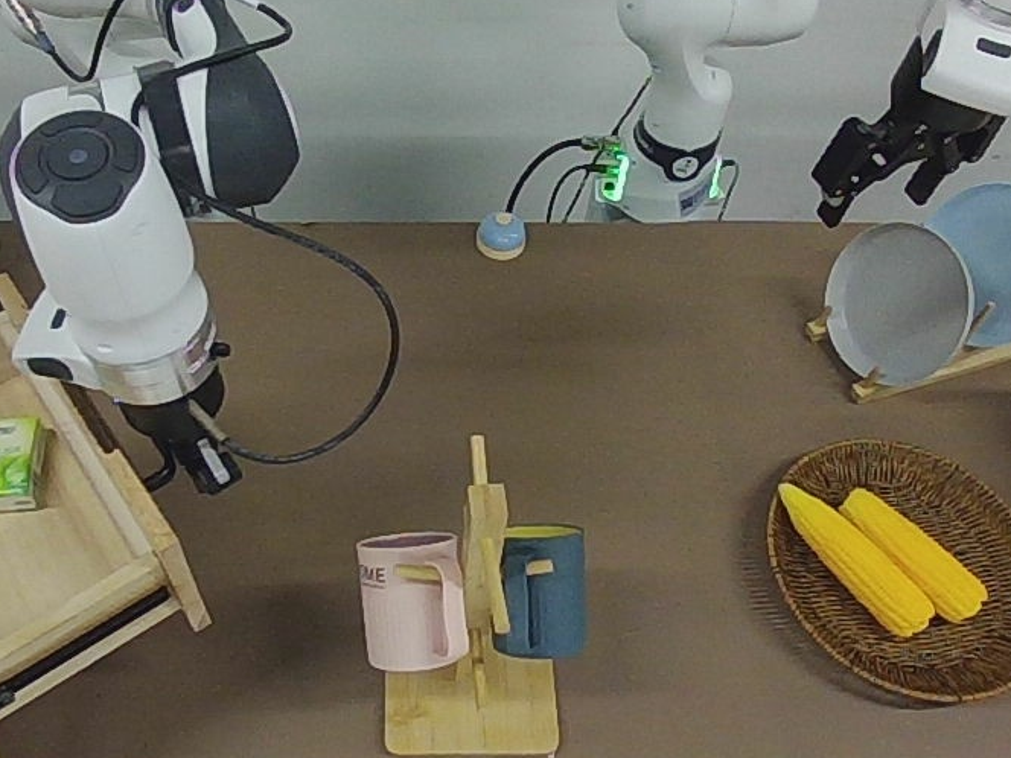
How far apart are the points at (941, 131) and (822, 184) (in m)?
0.089
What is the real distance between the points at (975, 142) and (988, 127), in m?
0.018
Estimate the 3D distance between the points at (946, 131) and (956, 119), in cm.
1.1
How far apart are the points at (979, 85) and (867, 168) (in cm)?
13.8
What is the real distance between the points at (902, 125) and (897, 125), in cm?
0.3
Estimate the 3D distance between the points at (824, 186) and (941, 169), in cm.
11.8
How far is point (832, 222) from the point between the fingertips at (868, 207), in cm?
5.2
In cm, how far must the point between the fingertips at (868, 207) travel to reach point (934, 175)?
5.5
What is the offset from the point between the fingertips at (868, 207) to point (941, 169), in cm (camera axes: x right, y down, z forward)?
4.7, -2.6, -2.8
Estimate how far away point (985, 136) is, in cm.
74.9
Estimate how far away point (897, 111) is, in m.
0.698
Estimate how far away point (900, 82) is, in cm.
68.9
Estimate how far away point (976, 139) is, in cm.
75.2
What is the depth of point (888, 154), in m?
0.723
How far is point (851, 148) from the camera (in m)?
0.709
